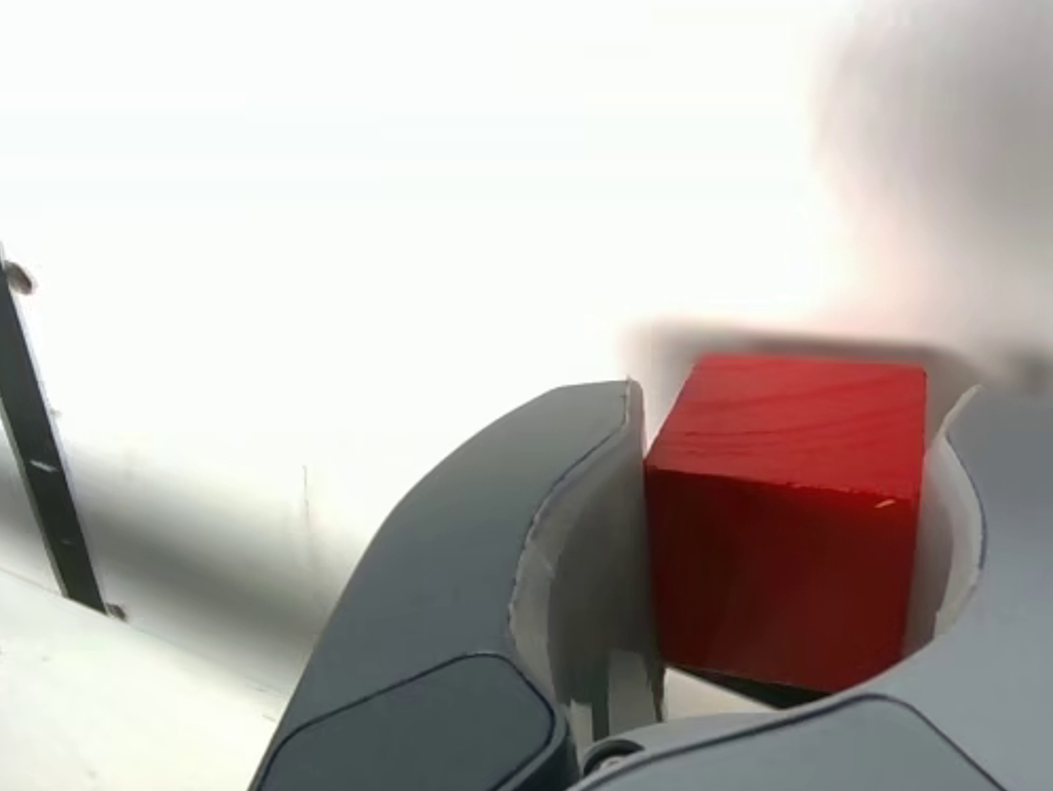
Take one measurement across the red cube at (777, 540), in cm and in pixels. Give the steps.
True size ≈ 5.4 cm
Endpoints: (768, 682), (791, 357)
Size in pixels = sqrt((791 - 768)^2 + (682 - 357)^2) = 326 px
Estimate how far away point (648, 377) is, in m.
0.181
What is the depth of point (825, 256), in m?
0.155
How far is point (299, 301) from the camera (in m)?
0.199
